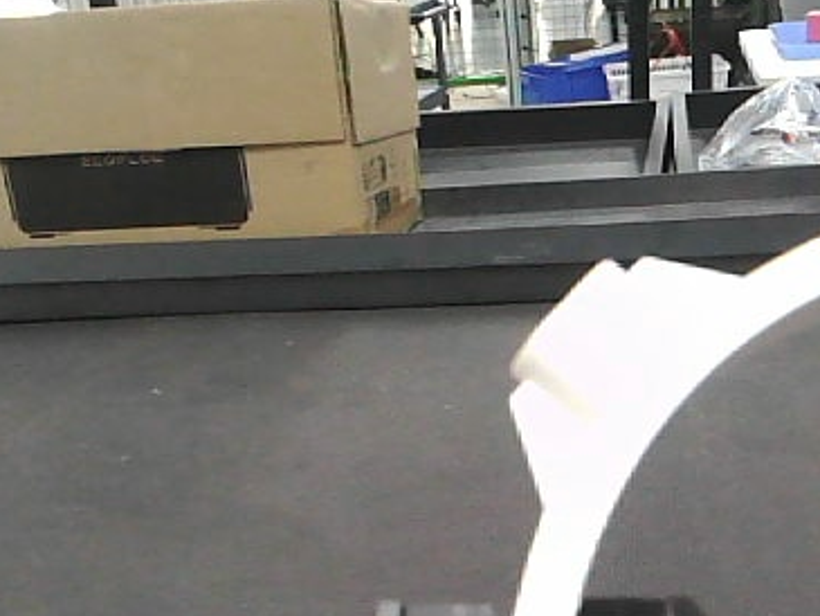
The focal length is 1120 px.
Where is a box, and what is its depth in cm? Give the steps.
Pixel: (192, 120)
Opposite edges: (138, 7), (151, 238)
Size in pixels = √((151 − 138)² + (238 − 7)²) = 231 px
True size ≈ 21.0 cm
Depth = focal length × true size ÷ size in pixels = 1120 × 21.0 ÷ 231 = 101.8 cm
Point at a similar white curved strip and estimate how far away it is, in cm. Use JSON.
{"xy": [621, 351], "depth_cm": 14.1}
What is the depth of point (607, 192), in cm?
122.1
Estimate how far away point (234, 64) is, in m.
1.002
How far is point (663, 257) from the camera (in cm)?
100.6
